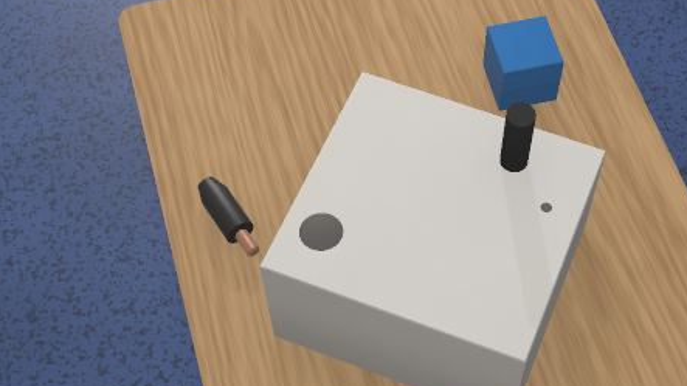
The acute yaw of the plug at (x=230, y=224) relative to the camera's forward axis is 28°.
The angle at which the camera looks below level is 57°.
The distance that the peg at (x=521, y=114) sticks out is 1in.
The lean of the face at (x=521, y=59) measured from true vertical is 90°.
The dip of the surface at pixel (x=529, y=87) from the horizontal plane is 90°.
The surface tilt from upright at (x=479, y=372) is 0°.
